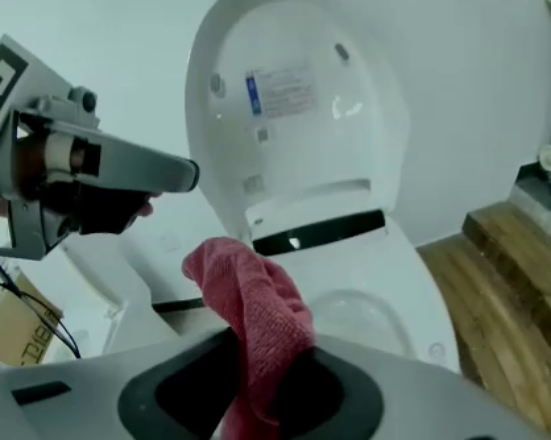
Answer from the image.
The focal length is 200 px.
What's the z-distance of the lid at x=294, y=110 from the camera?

About 402mm from the camera.

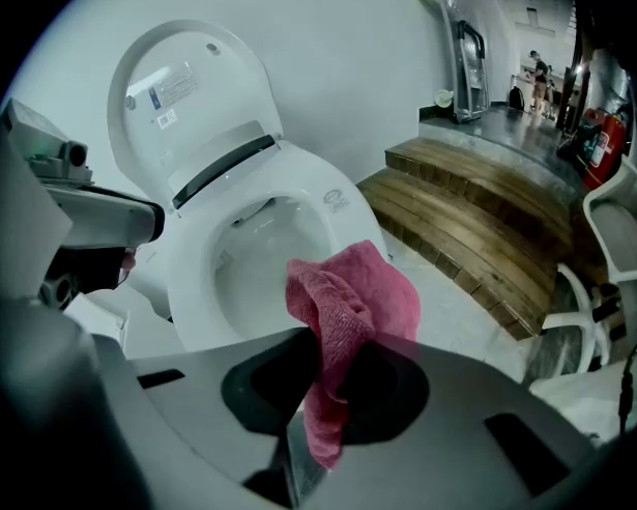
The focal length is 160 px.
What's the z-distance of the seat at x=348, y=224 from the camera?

About 178mm from the camera.

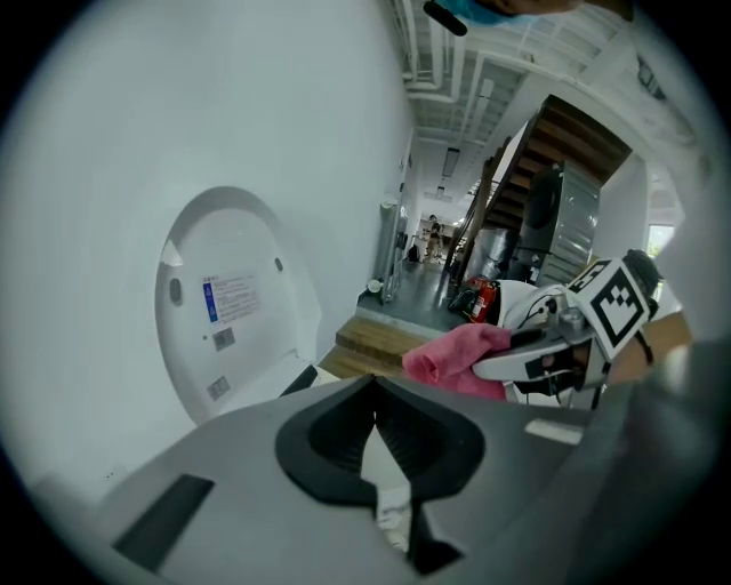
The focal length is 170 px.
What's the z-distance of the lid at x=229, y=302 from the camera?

About 324mm from the camera.

